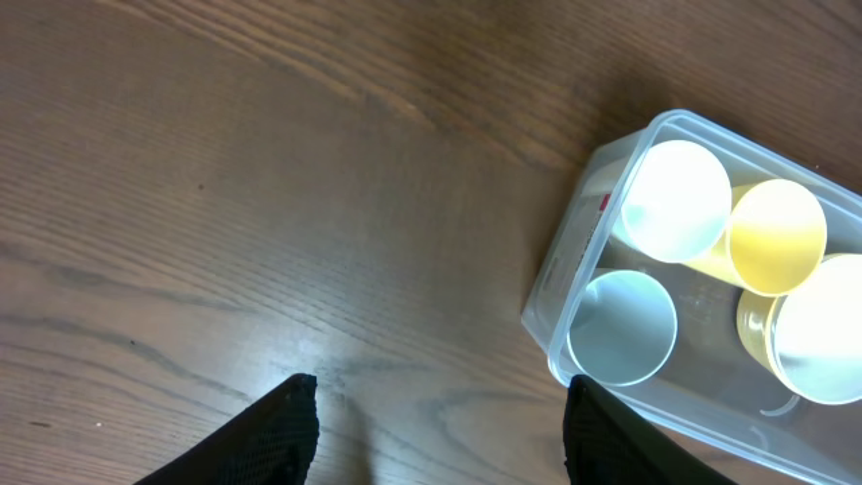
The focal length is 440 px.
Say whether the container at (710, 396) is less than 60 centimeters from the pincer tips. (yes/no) yes
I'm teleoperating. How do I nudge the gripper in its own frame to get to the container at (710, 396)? right by 25.3 centimeters / down by 22.8 centimeters / forward by 22.4 centimeters
